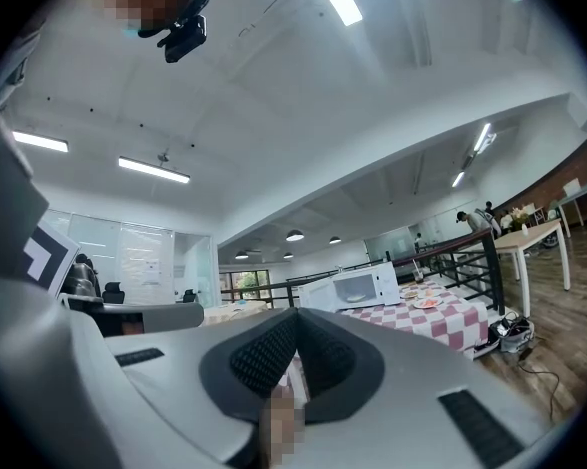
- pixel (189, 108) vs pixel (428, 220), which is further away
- Pixel (428, 220)
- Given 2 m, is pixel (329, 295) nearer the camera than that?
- Yes
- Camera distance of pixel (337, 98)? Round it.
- Roughly 1.7 m
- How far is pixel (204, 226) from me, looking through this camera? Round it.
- Roughly 3.4 m
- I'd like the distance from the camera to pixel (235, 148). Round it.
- Roughly 2.5 m
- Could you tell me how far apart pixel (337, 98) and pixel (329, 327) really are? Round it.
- Roughly 2.7 m
